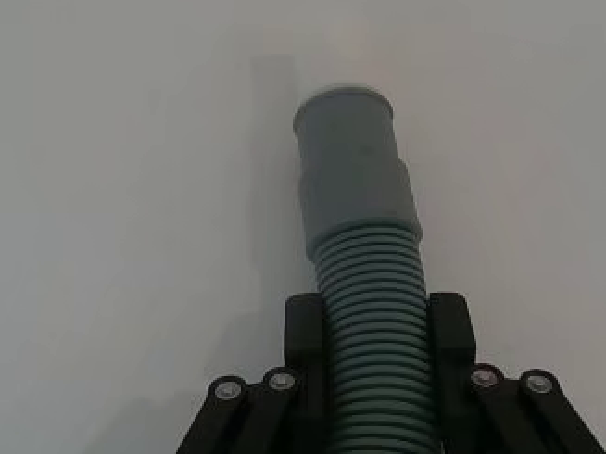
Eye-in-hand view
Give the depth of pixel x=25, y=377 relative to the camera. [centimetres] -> 16.8 cm.
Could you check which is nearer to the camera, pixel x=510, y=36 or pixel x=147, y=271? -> Pixel x=147, y=271.
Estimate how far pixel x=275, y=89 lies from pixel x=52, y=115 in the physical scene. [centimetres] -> 6.1 cm.
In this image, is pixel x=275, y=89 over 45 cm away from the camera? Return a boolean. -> False
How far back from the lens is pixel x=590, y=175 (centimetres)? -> 20.1 cm.
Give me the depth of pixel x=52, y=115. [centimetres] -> 20.1 cm.
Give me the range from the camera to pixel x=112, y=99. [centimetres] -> 20.5 cm.
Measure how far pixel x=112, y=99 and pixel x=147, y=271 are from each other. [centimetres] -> 5.4 cm.
